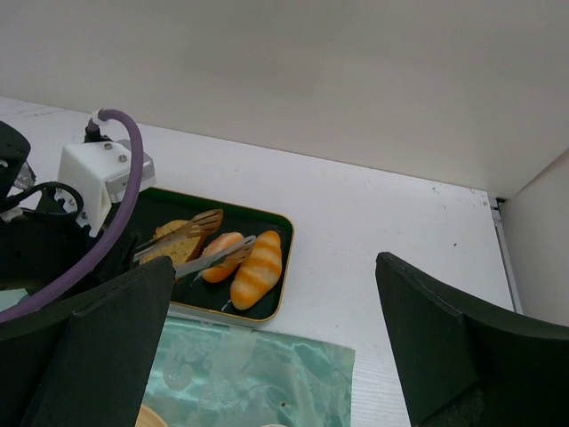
### Which direction of camera yaw, right or left, would take the dark tray seen at x=158, y=206 farther from the middle of the image?
Right.

### In normalised coordinates running from -1 at the right edge to +1 at the left edge, is the dark tray seen at x=158, y=206's horizontal coordinate positive or negative?
Positive.

